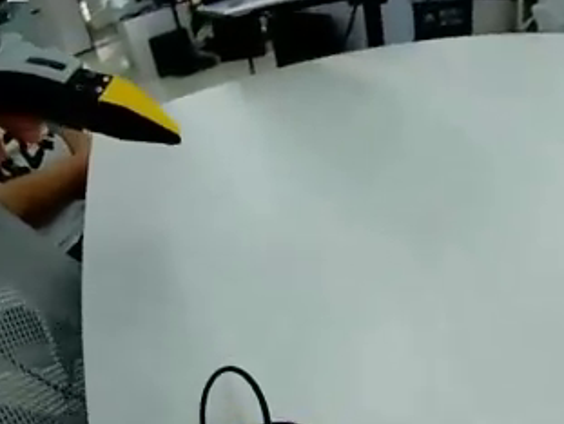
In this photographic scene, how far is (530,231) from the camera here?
204 millimetres

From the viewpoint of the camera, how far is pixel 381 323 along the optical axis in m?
0.175

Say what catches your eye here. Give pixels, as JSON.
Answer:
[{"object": "thin black rubber ring", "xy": [229, 399]}]

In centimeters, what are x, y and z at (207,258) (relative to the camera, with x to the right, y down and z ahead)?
(-4.5, 2.8, 22.9)

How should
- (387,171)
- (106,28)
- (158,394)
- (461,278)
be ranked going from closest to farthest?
(158,394), (461,278), (387,171), (106,28)

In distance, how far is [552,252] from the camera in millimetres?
187

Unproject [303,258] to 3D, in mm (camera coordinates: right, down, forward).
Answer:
(12, 26, 217)

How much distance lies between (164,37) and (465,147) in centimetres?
307.5

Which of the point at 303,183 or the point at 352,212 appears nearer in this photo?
the point at 352,212

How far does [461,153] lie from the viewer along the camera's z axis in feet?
0.918

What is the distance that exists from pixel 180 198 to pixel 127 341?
127 mm

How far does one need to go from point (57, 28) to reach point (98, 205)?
4.697m

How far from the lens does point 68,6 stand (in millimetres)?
3519

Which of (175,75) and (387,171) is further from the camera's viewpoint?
(175,75)

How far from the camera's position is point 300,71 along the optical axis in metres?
0.508

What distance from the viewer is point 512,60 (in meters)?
0.465

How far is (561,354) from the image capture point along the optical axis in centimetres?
13.9

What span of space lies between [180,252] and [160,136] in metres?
0.087
